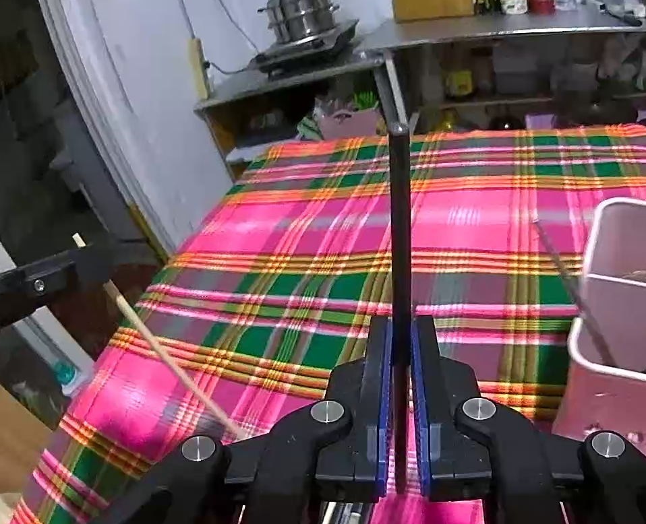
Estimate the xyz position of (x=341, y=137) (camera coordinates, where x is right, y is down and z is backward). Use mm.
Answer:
(56, -417, -1351)

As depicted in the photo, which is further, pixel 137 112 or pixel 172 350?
pixel 137 112

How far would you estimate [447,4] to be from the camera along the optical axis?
1256mm

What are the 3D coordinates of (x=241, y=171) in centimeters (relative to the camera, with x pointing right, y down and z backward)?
(-33.8, -35.8, -163.5)

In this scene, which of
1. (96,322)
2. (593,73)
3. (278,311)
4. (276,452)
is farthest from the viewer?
(96,322)

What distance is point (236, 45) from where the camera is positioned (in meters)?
1.585

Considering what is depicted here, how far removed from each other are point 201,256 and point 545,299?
0.425 meters

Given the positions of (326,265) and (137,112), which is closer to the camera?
(326,265)

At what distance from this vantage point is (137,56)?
1165 mm

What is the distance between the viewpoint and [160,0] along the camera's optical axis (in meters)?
1.179

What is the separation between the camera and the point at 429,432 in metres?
0.077

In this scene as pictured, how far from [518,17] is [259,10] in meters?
0.932

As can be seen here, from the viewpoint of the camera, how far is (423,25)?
1.245 meters

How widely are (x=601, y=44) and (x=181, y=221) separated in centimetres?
170.1

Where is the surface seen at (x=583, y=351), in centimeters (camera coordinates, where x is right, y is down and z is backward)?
(13.1, 5.0, -18.0)

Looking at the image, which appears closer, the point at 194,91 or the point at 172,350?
the point at 172,350

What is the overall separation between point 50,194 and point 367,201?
3.249 m

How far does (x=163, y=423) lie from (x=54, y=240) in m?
3.045

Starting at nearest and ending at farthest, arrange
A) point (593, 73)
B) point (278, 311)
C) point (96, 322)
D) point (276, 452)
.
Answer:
point (276, 452)
point (278, 311)
point (593, 73)
point (96, 322)

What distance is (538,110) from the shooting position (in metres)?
1.284

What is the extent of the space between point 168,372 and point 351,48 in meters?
1.237

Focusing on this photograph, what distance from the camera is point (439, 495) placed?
68mm

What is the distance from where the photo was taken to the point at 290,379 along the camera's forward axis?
35.5 centimetres
